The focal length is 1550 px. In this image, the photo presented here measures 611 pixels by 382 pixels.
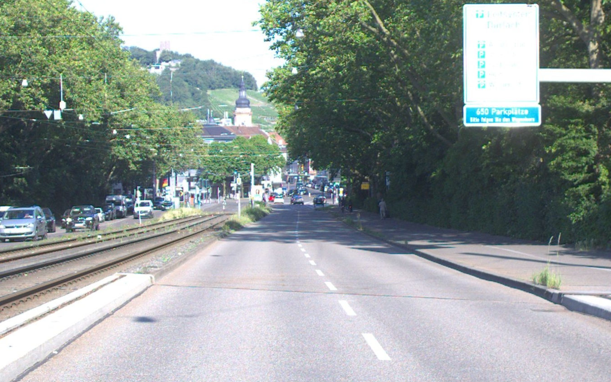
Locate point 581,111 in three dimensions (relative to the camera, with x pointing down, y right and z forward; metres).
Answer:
(-2.13, 7.47, 41.94)

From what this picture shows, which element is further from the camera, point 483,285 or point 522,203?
point 522,203

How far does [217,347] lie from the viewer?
1670 cm

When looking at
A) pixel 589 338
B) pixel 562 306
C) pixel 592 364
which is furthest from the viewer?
pixel 562 306

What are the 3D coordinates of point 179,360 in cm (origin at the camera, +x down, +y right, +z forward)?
(166, -125, 1532)

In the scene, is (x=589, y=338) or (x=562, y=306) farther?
(x=562, y=306)

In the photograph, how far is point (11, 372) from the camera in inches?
499

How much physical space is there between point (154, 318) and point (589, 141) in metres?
23.5

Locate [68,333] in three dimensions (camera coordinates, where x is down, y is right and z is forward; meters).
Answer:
(1.51, -2.52, 16.42)

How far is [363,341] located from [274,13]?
4849cm

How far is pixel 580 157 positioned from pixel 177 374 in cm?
2950

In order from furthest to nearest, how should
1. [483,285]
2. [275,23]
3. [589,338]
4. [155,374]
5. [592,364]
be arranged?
[275,23]
[483,285]
[589,338]
[592,364]
[155,374]

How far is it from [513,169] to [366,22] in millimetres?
11537

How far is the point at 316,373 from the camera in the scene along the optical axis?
46.6ft

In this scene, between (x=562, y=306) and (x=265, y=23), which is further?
(x=265, y=23)

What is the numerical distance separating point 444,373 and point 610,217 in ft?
93.4

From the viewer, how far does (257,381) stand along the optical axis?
529 inches

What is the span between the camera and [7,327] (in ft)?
56.4

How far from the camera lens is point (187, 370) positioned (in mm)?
14315

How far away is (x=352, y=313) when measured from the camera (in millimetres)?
21629

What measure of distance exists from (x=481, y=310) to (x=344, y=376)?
29.1ft

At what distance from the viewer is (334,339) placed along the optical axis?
17.7m

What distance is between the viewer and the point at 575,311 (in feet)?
73.4
